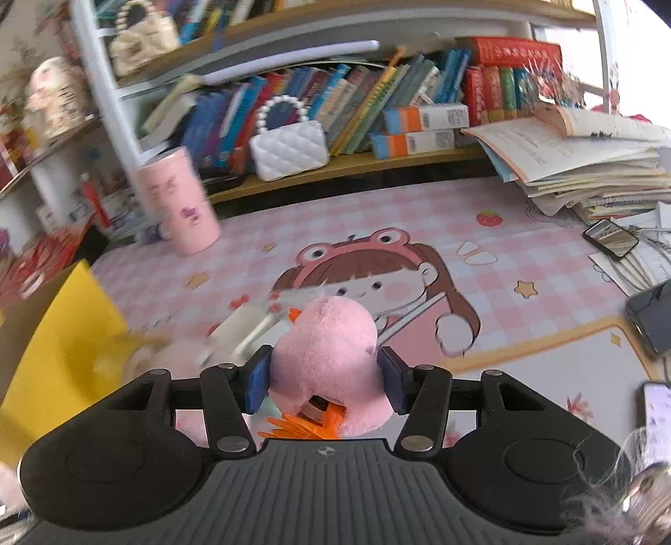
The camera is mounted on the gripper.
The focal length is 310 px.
(1) I'd like the distance from the camera to the spot at pixel column 354, row 160.
Solution: Depth: 0.536 m.
(2) From this vantage point, how far off is the spot at pixel column 230, row 429?
Solution: I'd say 0.061 m.
(3) How much further from the camera does the spot at pixel column 370, row 109 appear to be than the spot at pixel column 473, row 419?
Solution: Around 0.313 m, I think.
(4) What's the depth of the spot at pixel column 266, row 226 in this frame?
Solution: The depth is 0.497 m.
(5) How far into the scene is the spot at pixel column 323, row 135, counting from the camera?
Solution: It's roughly 0.503 m from the lens.
(6) How far away from the viewer does the spot at pixel column 547, row 171 sit?
Solution: Its depth is about 0.281 m.
(7) What's the straight distance from the spot at pixel column 323, row 135 over to the spot at pixel column 547, row 171?
Solution: Around 0.366 m, point to point.
